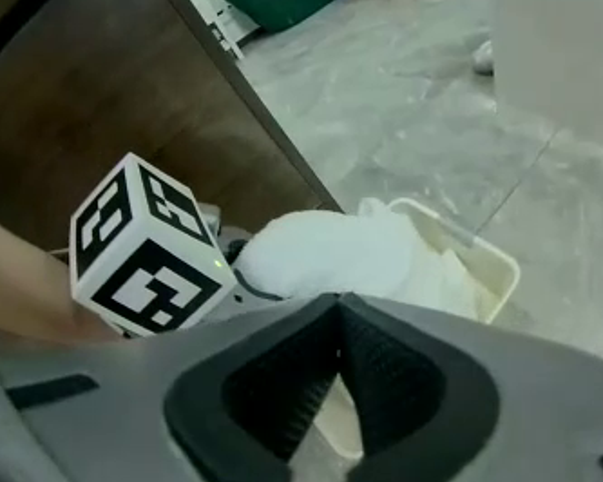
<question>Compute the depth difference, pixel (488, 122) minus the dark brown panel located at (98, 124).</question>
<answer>33.7 centimeters</answer>
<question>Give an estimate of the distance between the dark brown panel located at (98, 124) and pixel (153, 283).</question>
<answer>25.6 centimeters</answer>
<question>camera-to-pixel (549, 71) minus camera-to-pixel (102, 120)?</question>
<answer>13.0 centimeters</answer>
